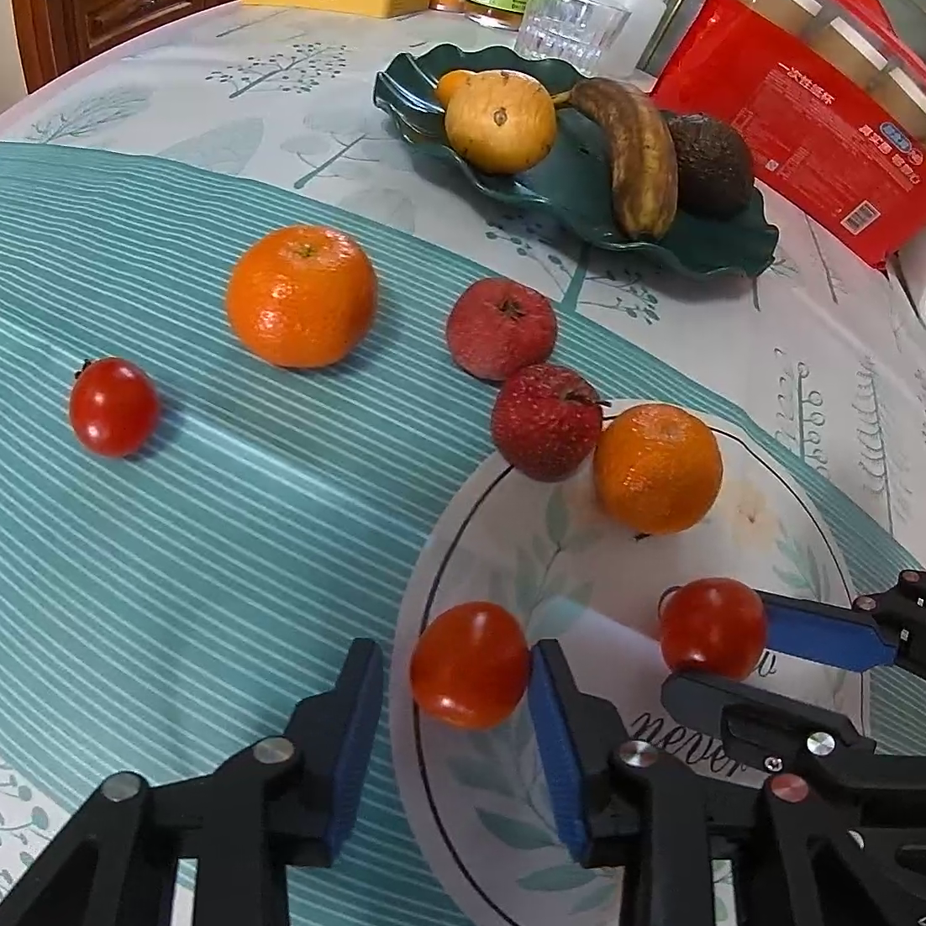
Operator: Looking at the tomato at pixel (471,662), how wide is it? Use centimetres. Reply in plain English.
Robot: A gripper closing on the tomato at pixel (471,662) needs an opening of about 2.7 cm.
Operator: Please tell me the depth of the banana at pixel (644,173) as seen from the camera. Use centimetres. Reply in plain English.
Robot: The z-distance from the camera to the banana at pixel (644,173) is 18.5 cm.
Operator: Camera-to-small orange fruit at pixel (303,286) range? Use centimetres. Reply in plain English.
Robot: The range from the camera to the small orange fruit at pixel (303,286) is 12.4 cm.
